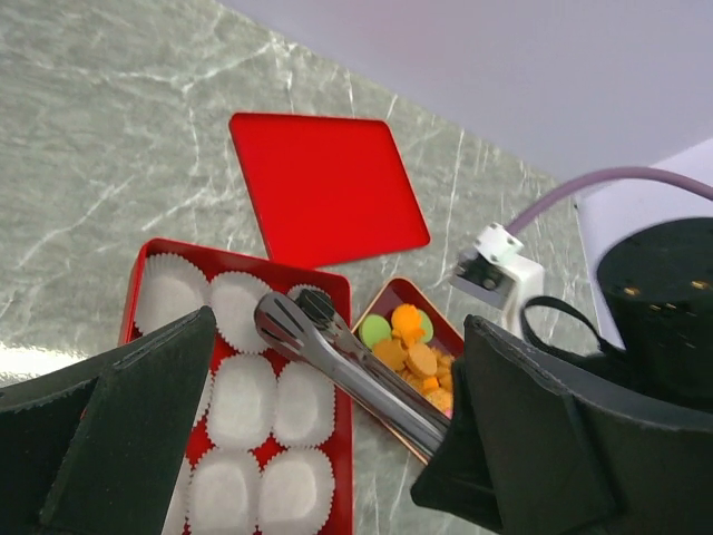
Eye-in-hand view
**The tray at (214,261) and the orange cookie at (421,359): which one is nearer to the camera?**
The tray

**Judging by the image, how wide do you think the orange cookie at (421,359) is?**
About 4.3 centimeters

